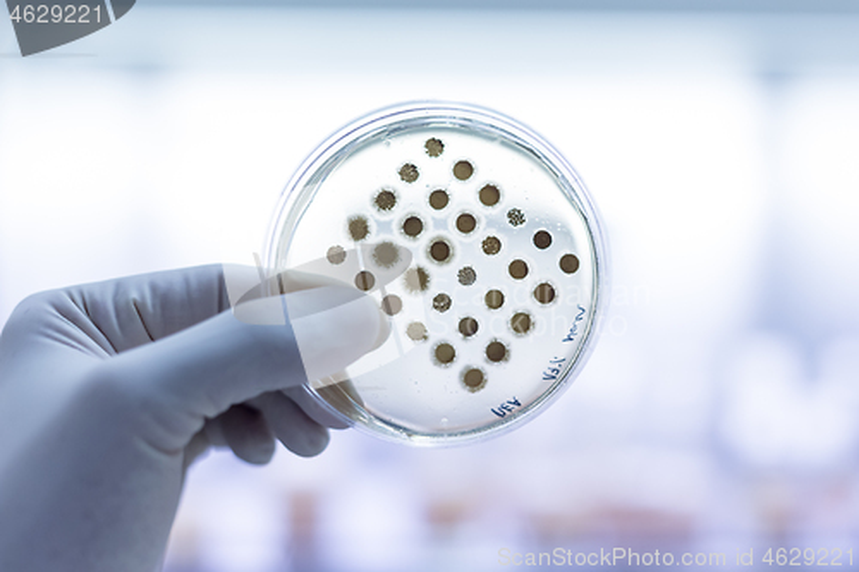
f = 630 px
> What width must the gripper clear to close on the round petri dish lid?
3.5 in
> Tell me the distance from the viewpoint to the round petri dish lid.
6.3 in
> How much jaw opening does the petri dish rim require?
3.6 in
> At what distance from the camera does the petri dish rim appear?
6.6 in
